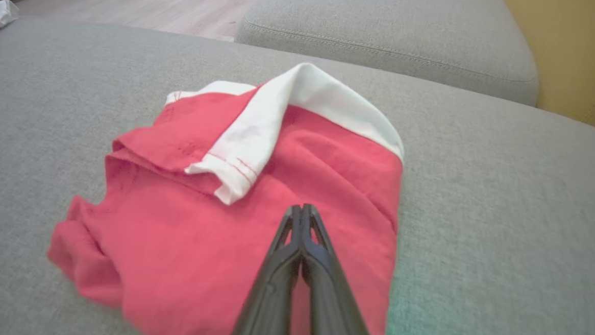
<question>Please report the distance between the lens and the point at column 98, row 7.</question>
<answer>1407 mm</answer>
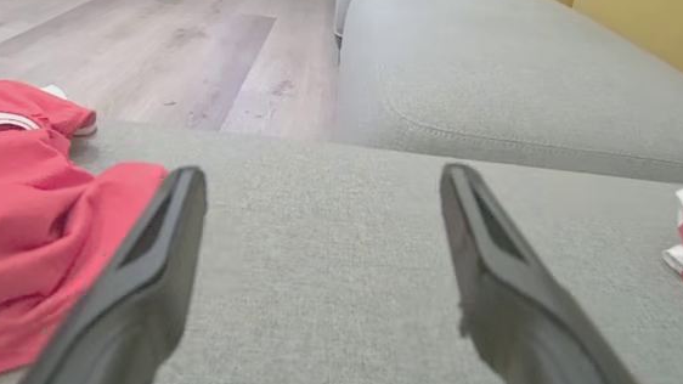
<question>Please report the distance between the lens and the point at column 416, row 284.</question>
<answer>312 mm</answer>
